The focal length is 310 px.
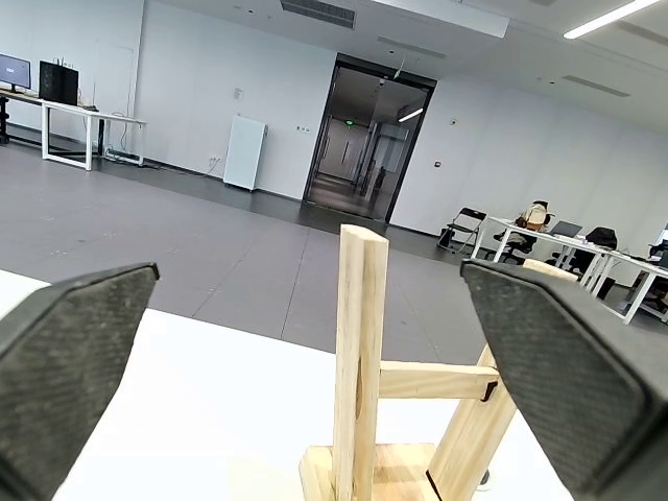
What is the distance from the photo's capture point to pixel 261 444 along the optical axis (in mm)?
308

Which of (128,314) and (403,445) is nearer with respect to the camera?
(128,314)

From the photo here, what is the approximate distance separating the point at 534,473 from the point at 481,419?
0.19 meters

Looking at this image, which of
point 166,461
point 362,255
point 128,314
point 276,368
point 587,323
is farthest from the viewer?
point 276,368

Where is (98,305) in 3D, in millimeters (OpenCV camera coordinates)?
(-55, 10, 75)

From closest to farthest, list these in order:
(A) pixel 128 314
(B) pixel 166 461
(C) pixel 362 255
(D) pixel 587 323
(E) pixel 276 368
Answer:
(D) pixel 587 323
(A) pixel 128 314
(C) pixel 362 255
(B) pixel 166 461
(E) pixel 276 368

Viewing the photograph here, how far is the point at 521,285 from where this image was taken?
7.4 centimetres

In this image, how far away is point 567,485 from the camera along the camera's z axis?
0.223 feet

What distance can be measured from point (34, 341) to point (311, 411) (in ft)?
1.11

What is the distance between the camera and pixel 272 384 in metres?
0.38

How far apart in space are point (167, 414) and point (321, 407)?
0.529ft

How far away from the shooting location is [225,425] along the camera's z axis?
0.32 meters

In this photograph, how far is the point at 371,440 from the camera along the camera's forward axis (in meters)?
0.21

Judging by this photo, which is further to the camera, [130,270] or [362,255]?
[362,255]

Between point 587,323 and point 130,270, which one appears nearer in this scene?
point 587,323

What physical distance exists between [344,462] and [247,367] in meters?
0.20

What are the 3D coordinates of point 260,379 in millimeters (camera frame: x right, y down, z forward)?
(-85, 141, 381)

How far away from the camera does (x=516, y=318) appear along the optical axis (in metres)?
0.08

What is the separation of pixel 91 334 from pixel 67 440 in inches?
0.91

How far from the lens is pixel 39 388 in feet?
0.20

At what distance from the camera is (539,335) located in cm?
7.0

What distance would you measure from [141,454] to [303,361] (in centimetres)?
20.7

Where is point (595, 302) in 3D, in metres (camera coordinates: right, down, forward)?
(0.055, 0.008, 0.065)
